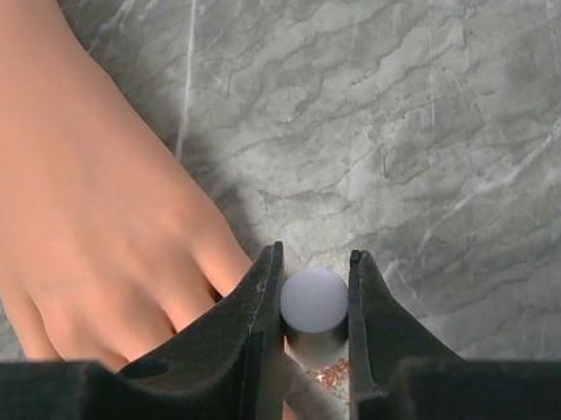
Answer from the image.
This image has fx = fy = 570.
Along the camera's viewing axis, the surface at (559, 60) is 16.0 cm out.
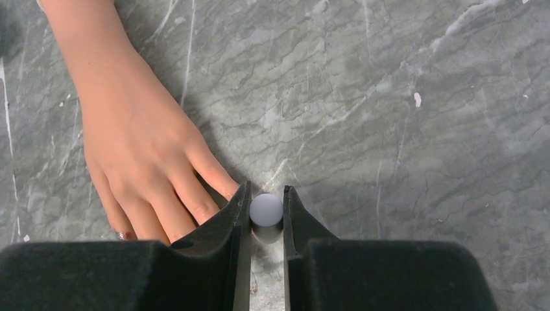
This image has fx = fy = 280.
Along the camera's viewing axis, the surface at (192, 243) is 7.4 cm out.
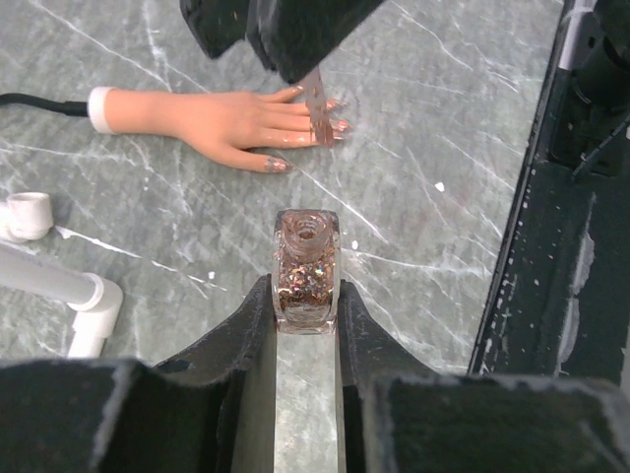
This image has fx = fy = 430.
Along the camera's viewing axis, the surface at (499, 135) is 44.3 cm out.
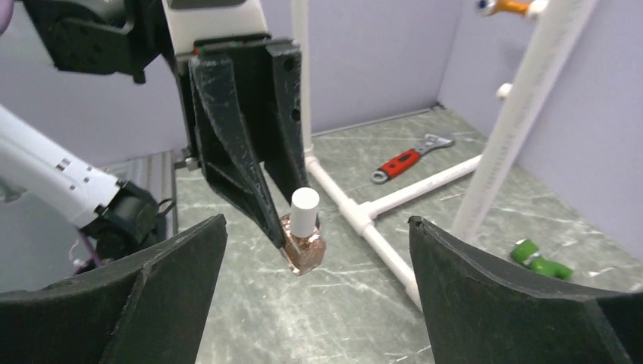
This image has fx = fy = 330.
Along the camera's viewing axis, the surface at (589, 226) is 58.4 cm out.
